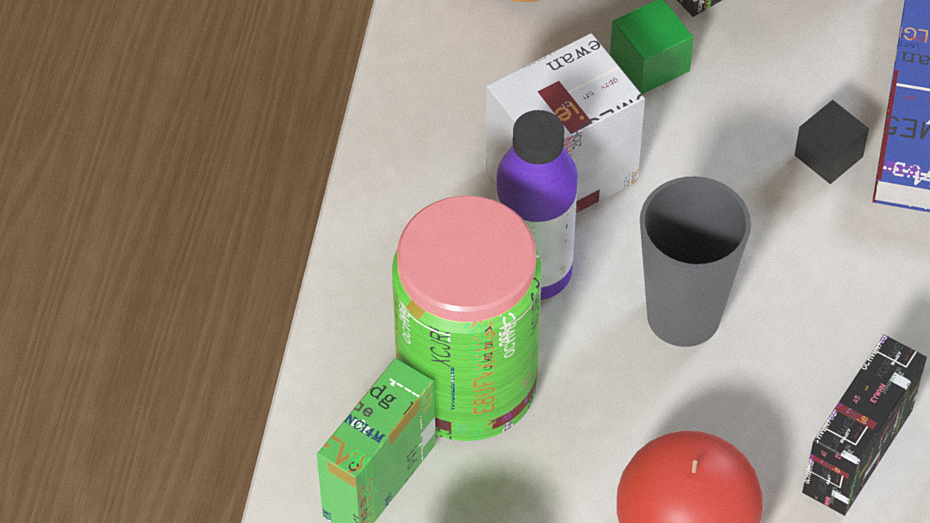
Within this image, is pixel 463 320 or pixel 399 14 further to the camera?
pixel 399 14

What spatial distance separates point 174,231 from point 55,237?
11.3cm

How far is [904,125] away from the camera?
5.636 feet

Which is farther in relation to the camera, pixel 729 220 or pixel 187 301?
pixel 187 301

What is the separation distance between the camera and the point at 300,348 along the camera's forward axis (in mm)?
1658

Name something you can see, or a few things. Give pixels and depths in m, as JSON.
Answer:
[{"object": "cube", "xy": [831, 142], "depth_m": 1.704}, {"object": "jar", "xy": [469, 312], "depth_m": 1.500}]

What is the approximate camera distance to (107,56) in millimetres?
2706

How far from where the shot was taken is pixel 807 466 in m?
1.57

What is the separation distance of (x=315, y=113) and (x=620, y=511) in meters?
1.18

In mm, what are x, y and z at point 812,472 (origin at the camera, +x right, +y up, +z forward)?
(203, -123, 1576)

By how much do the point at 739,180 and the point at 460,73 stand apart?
19.8 cm

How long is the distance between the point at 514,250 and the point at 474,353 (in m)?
0.06

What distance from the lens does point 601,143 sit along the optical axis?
166.2cm

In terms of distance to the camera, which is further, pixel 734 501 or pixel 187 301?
pixel 187 301

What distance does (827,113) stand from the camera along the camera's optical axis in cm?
171.6

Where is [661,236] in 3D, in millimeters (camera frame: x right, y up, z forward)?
(119, 15, 1631)

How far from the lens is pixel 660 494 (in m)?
1.52

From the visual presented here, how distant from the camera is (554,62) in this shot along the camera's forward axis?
166.5 centimetres
